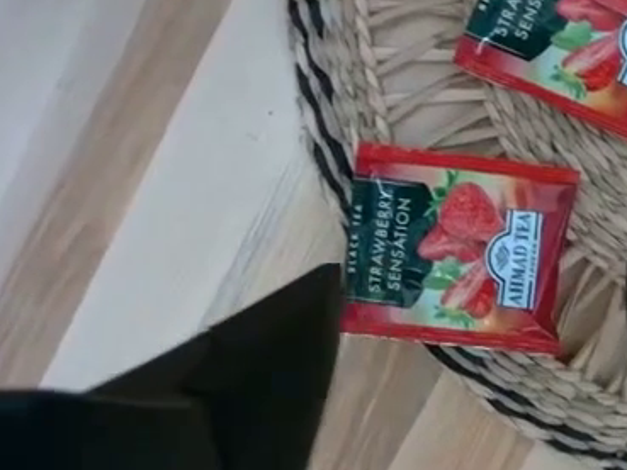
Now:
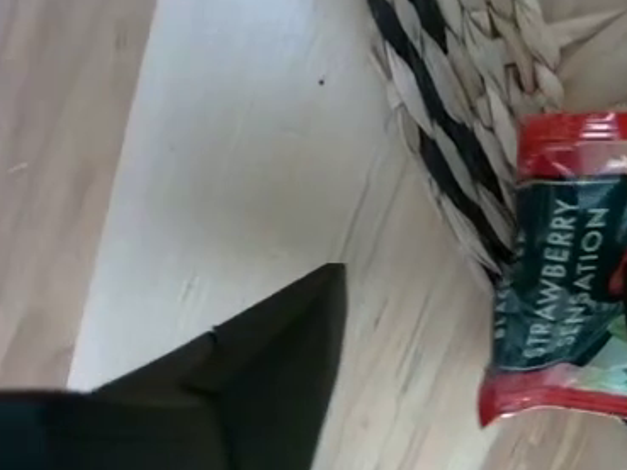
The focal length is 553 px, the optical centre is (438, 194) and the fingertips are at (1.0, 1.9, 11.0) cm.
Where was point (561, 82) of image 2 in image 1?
[387, 124]
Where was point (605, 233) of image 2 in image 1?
[411, 215]
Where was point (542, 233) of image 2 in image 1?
[374, 210]
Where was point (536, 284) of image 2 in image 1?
[371, 240]
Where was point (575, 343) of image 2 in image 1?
[400, 290]
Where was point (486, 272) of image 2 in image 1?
[343, 225]
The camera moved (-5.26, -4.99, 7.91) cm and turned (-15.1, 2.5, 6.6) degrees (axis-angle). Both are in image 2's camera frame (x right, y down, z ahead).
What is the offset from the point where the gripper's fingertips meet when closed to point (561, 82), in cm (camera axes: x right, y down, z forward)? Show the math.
Match in image 1: (387, 124)
Lens distortion: small
With the camera's turn undone = (387, 124) rotated by (15.1, -2.5, -6.6) degrees = (341, -25)
Parallax in x = 341 − 561 = -220 px
Pixels from centre = 341 − 438 = -97 px
Depth = (focal length × move right − pixels from centre × move ahead) ÷ parallax = (553 × (-5.26) − (-97) × 7.91) ÷ (-220) = (-2908.78 − (-767.27)) ÷ (-220) = -2141.51 ÷ (-220) = 9.7 cm
Right of the camera = (x − centre x) × depth ÷ focal length = (561 − 438) × 9.7 ÷ 553 = 2.2 cm
Down from the camera = (y − centre y) × depth ÷ focal length = (82 − 194) × 9.7 ÷ 553 = -2.0 cm
Offset = (right, down, depth) − fingertips = (2.2, -2.0, 9.7) − (1.0, 1.9, 11.0) = (1.2, -3.9, -1.3) cm
Between the fingers? no
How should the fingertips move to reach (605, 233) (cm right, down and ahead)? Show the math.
Match in image 1: (411, 215)
Lens distortion: small
With the camera's turn undone = (411, 215) rotated by (15.1, -2.5, -6.6) degrees = (380, 72)
Parallax in x = 380 − 605 = -225 px
Pixels from centre = 380 − 438 = -58 px
Depth = (focal length × move right − pixels from centre × move ahead) ÷ parallax = (553 × (-5.26) − (-58) × 7.91) ÷ (-225) = (-2908.78 − (-458.78)) ÷ (-225) = -2450 ÷ (-225) = 10.9 cm
Right of the camera = (x − centre x) × depth ÷ focal length = (605 − 438) × 10.9 ÷ 553 = 3.3 cm
Down from the camera = (y − centre y) × depth ÷ focal length = (233 − 194) × 10.9 ÷ 553 = 0.8 cm
Offset = (right, down, depth) − fingertips = (3.3, 0.8, 10.9) − (1.0, 1.9, 11.0) = (2.3, -1.1, -0.1) cm
Between the fingers? maybe
